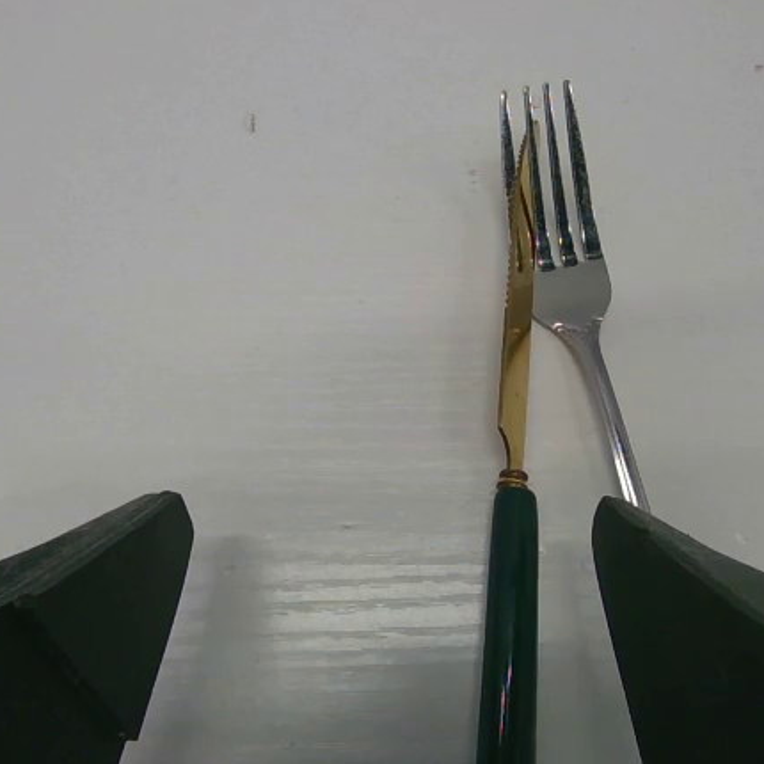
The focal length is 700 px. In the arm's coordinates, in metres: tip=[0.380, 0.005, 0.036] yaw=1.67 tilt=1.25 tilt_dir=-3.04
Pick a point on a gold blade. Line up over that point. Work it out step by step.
Gold blade: pixel (521, 254)
Going straight down, the gripper lands at: (382, 530)
Offset right in the picture: about 0.039 m
Offset up in the picture: about 0.081 m
Picture right, in the arm's axes = (cos(yaw), sin(yaw)) = (cos(1.67), sin(1.67)) = (-0.099, 0.995)
Picture up, in the arm's axes = (-sin(yaw), cos(yaw)) = (-0.995, -0.099)
Move = offset right * picture right + offset up * picture up = 0.039 * (-0.099, 0.995) + 0.081 * (-0.995, -0.099) = (-0.084, 0.031) m
Target = tip + move = (0.380, 0.005) + (-0.084, 0.031) = (0.296, 0.036) m
Length of the move = sqrt((-0.084)^2 + 0.031^2) = 0.090 m
Lined up before moving (within 0.02 m)? 0.090 >= 0.02, so no
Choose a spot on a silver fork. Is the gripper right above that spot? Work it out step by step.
Silver fork: pixel (573, 290)
Going straight down, the gripper lands at: (382, 530)
Offset right in the picture: about 0.053 m
Offset up in the picture: about 0.069 m
Picture right, in the arm's axes = (cos(yaw), sin(yaw)) = (cos(1.67), sin(1.67)) = (-0.099, 0.995)
Picture up, in the arm's axes = (-sin(yaw), cos(yaw)) = (-0.995, -0.099)
Move = offset right * picture right + offset up * picture up = 0.053 * (-0.099, 0.995) + 0.069 * (-0.995, -0.099) = (-0.074, 0.046) m
Target = tip + move = (0.380, 0.005) + (-0.074, 0.046) = (0.306, 0.051) m
Length of the move = sqrt((-0.074)^2 + 0.046^2) = 0.087 m
Lined up (within 0.02 m)? 0.087 >= 0.02, so no
